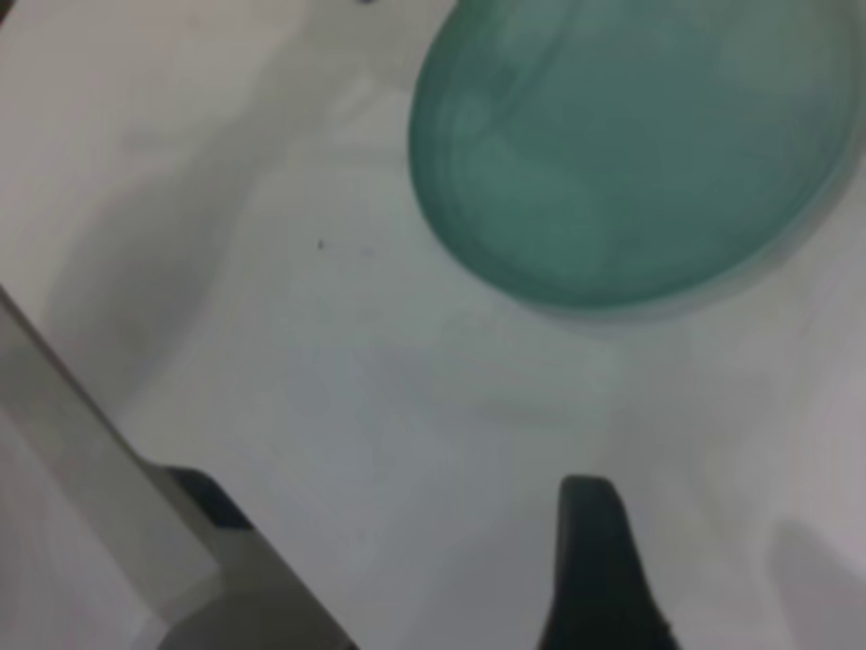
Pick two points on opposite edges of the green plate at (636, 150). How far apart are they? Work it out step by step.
Real span ≈ 19.6 cm
Edges: (409, 155), (854, 155)
Span in the image = 854 − 409 = 445 px
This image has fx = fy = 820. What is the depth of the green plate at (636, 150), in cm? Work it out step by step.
Depth = focal length × real span ÷ span in the image = 820 × 19.6 ÷ 445 = 36.1 cm
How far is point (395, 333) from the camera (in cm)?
40.7
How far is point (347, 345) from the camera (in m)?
0.420
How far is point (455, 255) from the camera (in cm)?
38.9
